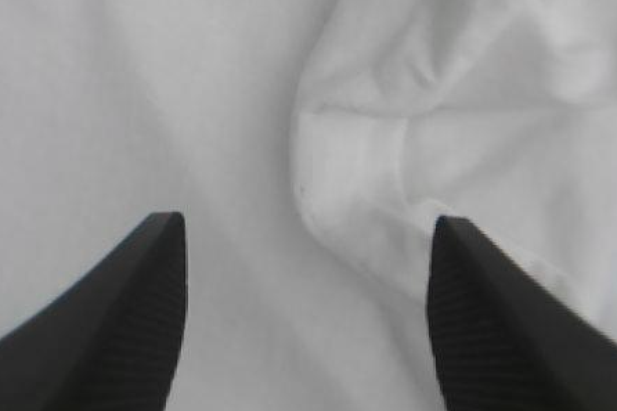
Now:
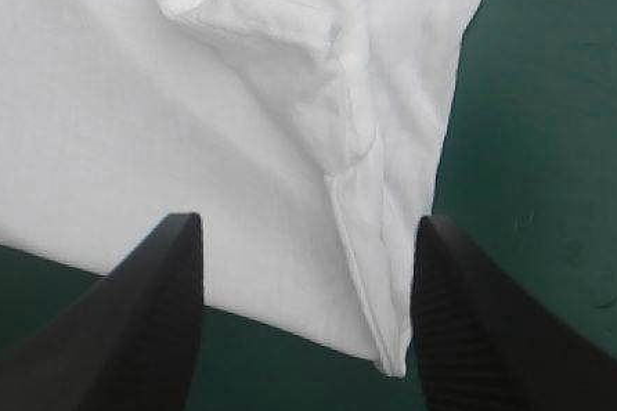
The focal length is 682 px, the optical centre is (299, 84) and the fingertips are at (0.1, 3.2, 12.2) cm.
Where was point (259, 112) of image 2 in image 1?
[395, 362]
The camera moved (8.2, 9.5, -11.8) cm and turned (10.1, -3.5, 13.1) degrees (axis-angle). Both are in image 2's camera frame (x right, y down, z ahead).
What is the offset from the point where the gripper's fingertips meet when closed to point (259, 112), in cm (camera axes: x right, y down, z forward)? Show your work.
Same point in image 1: (395, 362)
Lens distortion: small
Without the rotation = (395, 362) rotated by (-10.1, 3.5, -13.1) degrees = (531, 480)
Disparity in y = 480 - 112 = 368 px
Pixels from centre = 480 - 84 = 396 px
Depth = (focal length * move down - pixels from centre * move ahead) / disparity = (682 * 9.5 - 396 * (-11.8)) / 368 = (6479 - (-4672.8)) / 368 = 11151.8 / 368 = 30.3 cm
Right of the camera = (x - centre x) * depth / focal length = (259 - 299) * 30.3 / 682 = -1.8 cm
Down from the camera = (y - centre y) * depth / focal length = (112 - 84) * 30.3 / 682 = 1.2 cm
Offset = (right, down, depth) - fingertips = (-1.8, 1.2, 30.3) - (0.1, 3.2, 12.2) = (-1.9, -2.0, 18.1) cm
Between the fingers? no
